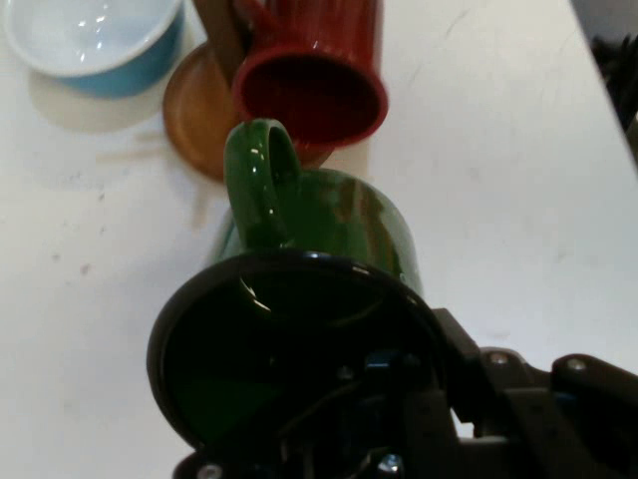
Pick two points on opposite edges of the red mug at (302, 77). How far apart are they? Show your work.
Real span ≈ 8.8 cm
Endpoints: (235, 77), (379, 77)
Span in pixels = 379 − 235 = 144 px
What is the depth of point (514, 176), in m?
0.449
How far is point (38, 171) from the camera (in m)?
0.513
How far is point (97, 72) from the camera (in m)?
0.449
